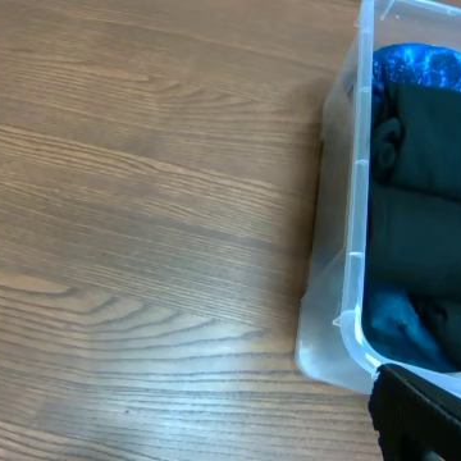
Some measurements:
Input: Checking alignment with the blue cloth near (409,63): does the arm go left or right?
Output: Hmm, right.
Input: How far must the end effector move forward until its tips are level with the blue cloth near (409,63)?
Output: That'd be 34.7 cm.
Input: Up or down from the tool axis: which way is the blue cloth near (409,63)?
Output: It's up.
